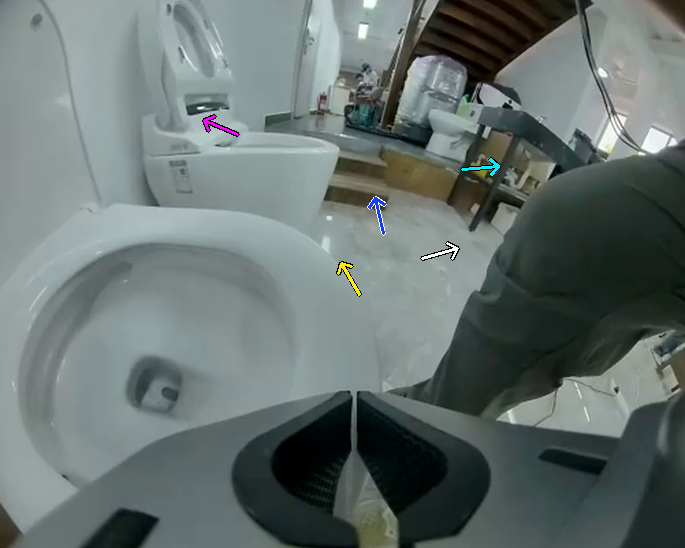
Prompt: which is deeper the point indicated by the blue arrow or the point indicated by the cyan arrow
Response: the point indicated by the cyan arrow

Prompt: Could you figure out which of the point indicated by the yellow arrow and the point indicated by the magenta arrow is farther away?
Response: the point indicated by the yellow arrow

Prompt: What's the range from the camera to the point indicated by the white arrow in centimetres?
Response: roughly 112.8cm

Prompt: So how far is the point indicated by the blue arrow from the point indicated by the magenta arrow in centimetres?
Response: roughly 98.0cm

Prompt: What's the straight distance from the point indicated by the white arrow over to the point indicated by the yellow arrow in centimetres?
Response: roughly 75.7cm

